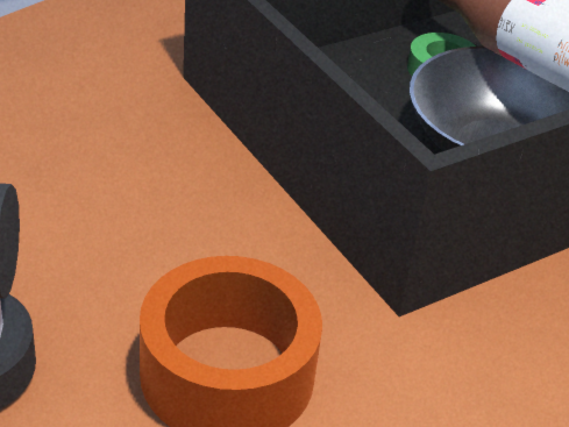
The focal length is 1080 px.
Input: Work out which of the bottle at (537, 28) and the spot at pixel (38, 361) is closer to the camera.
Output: The spot at pixel (38, 361).
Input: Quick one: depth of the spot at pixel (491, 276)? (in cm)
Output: Approximately 72.7cm.
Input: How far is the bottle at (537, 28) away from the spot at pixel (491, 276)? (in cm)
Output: Approximately 19.0cm.
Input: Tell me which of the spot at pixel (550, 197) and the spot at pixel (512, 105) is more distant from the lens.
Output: The spot at pixel (512, 105).
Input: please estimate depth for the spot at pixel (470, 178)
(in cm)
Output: Approximately 64.3cm.
